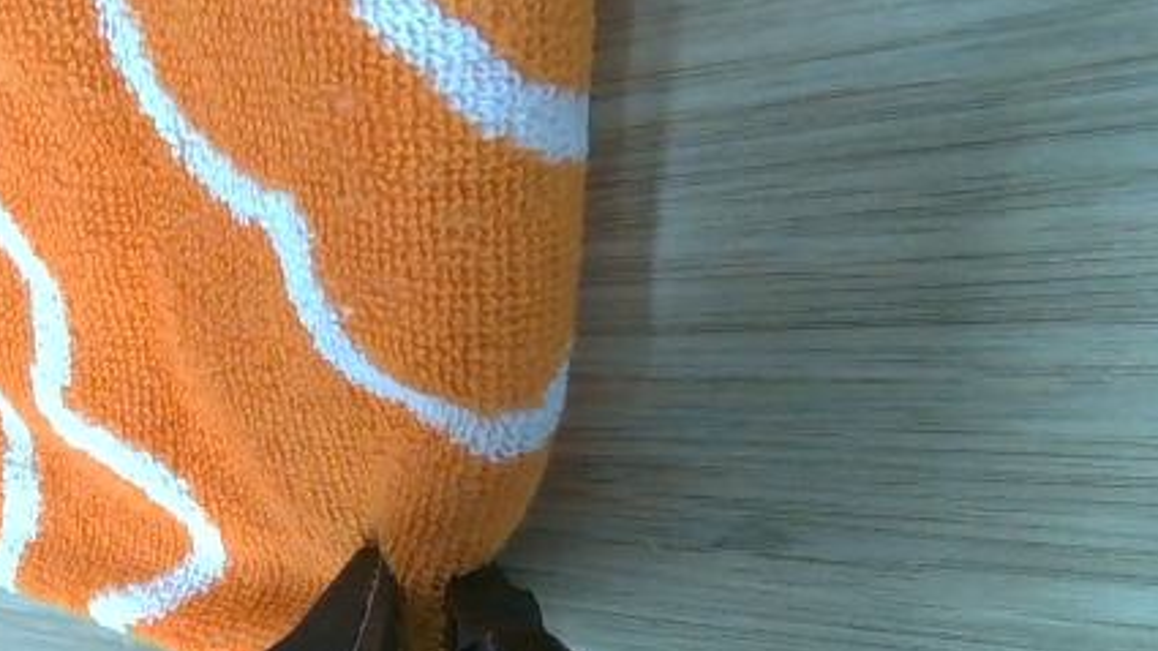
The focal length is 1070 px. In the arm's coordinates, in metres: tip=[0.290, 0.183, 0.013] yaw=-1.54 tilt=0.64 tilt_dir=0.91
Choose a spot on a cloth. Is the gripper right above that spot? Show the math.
Cloth: at (113, 153)
Going straight down, the gripper lands at: (441, 562)
Offset right in the image ≈ -0.038 m
Offset up in the image ≈ 0.056 m
Image right, in the arm's axes = (cos(yaw), sin(yaw)) = (cos(-1.54), sin(-1.54)) = (0.031, -1.000)
Image up, in the arm's axes = (-sin(yaw), cos(yaw)) = (1.000, 0.031)
Move = offset right × image right + offset up × image up = -0.038 × (0.031, -1.000) + 0.056 × (1.000, 0.031) = (0.055, 0.040) m
New position = tip + move = (0.290, 0.183) + (0.055, 0.040) = (0.345, 0.223) m
Distance to move = √(0.055² + 0.040²) = 0.068 m
Lined up (within 0.02 m)? 0.068 ≥ 0.02, so no
